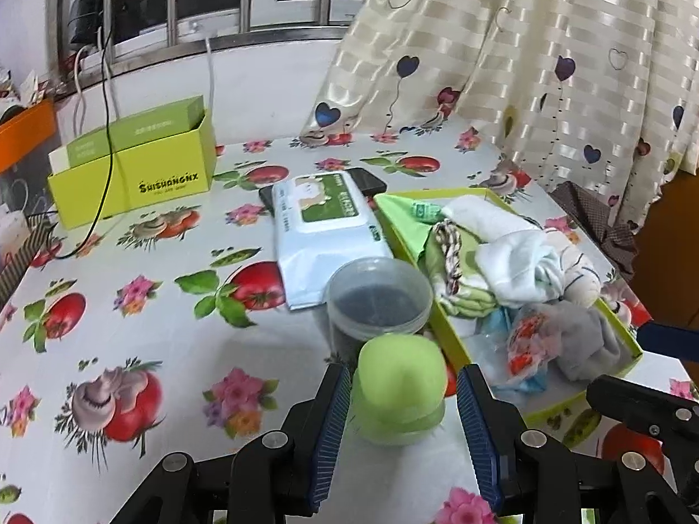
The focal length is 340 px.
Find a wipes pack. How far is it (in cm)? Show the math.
Pixel: (326, 223)
Edge pixels: (276, 247), (378, 225)
Span in the image = sqrt((378 - 276)^2 + (247 - 225)^2) = 104 px
Actual span: about 8.6 cm
Distance from the camera = focal length * actual span / span in the image = 340 * 8.6 / 104 = 28.1 cm
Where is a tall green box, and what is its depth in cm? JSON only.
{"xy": [177, 117], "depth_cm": 34.0}
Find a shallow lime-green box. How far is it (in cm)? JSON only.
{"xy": [171, 167], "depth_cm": 37.8}
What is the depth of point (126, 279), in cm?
28.4
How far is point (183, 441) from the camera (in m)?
0.183
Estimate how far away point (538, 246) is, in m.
0.243
